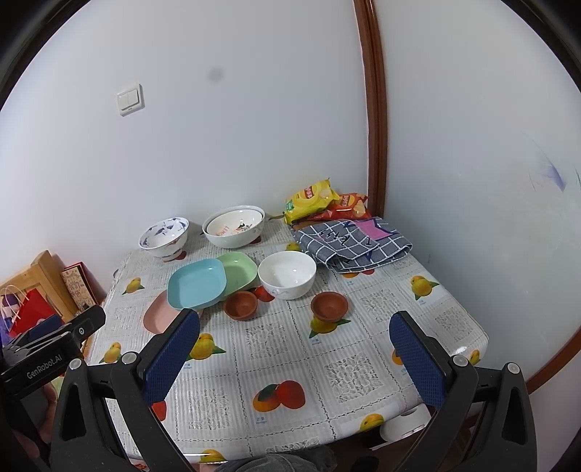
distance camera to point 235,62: 0.48 meters
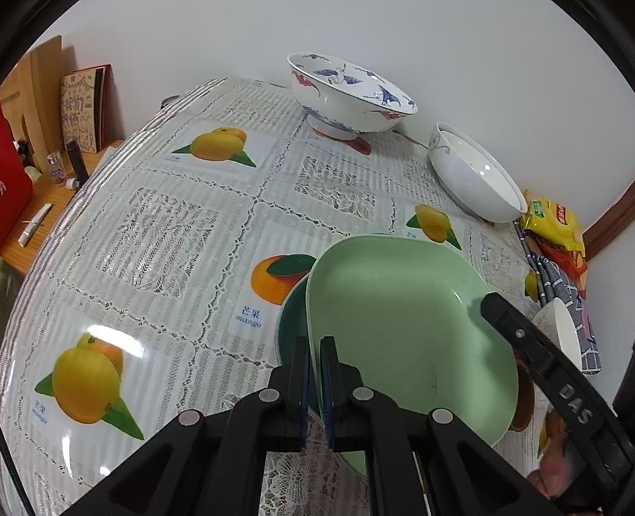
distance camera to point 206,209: 0.19 meters
